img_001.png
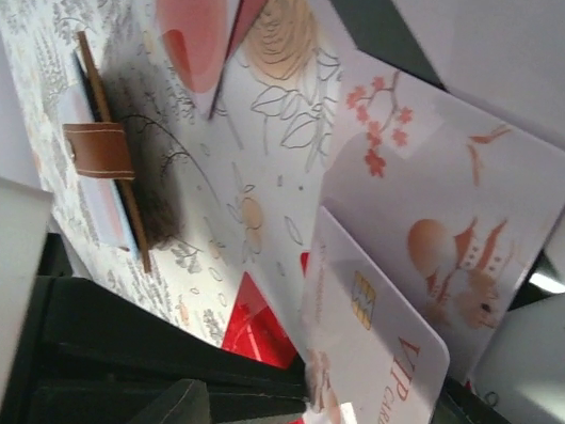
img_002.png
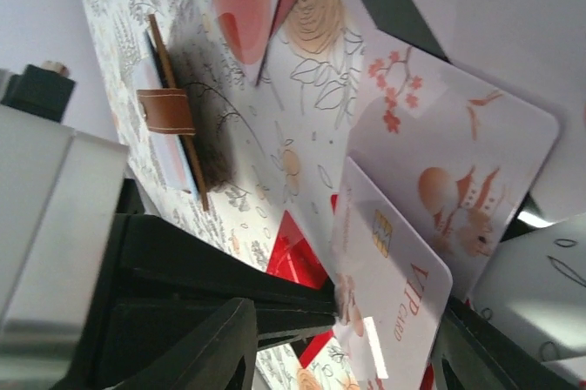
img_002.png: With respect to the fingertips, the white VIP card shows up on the right side of the frame.
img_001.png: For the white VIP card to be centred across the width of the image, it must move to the left.
